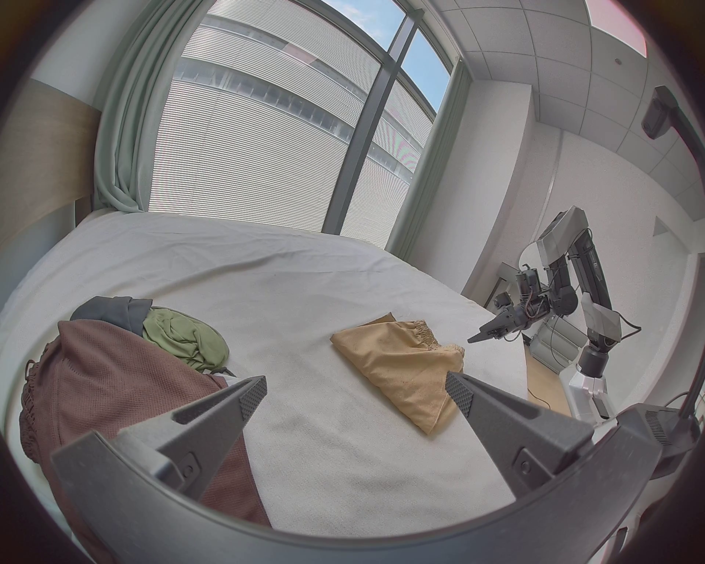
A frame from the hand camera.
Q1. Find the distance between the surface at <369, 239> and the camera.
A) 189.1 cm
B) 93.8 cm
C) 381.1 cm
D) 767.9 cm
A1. A

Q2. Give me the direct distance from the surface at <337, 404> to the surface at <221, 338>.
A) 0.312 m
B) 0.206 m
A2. B

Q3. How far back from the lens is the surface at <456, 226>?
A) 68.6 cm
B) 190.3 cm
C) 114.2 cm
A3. B

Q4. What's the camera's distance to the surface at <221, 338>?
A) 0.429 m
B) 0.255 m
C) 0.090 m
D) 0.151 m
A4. B

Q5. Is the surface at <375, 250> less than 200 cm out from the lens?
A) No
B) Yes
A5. B

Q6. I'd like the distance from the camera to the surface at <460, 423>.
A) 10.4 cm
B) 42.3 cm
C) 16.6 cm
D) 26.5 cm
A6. D

